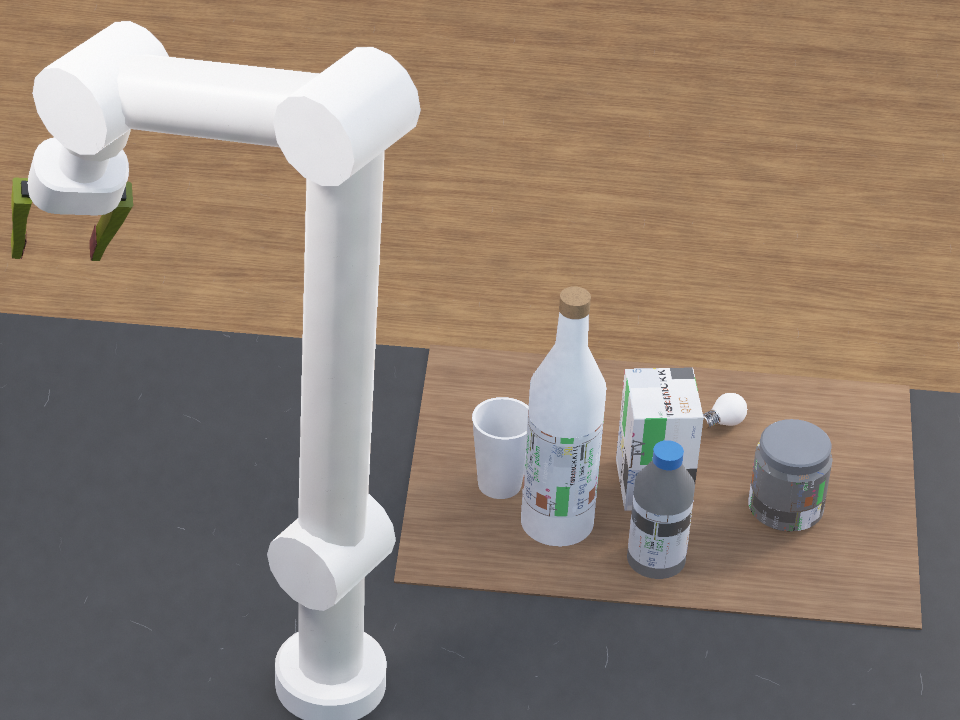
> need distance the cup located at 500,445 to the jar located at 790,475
Around 0.30 m.
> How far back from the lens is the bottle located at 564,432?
Depth: 2.72 m.
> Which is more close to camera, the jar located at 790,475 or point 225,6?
Going with the jar located at 790,475.
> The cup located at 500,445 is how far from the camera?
2.81 m from the camera.
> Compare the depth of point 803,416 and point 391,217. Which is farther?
My answer is point 391,217.
